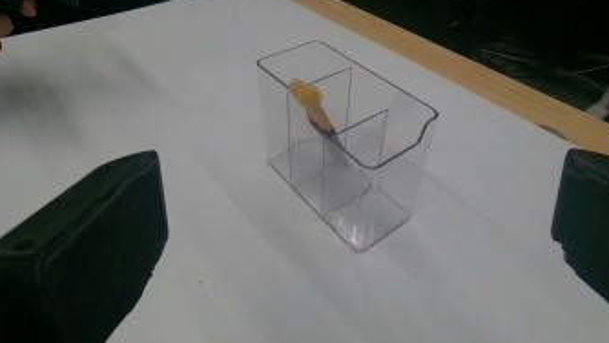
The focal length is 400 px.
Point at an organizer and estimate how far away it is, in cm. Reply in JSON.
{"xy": [350, 168], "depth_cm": 24.6}
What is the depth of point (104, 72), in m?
0.471
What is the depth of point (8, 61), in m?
0.483
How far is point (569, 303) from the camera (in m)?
0.262
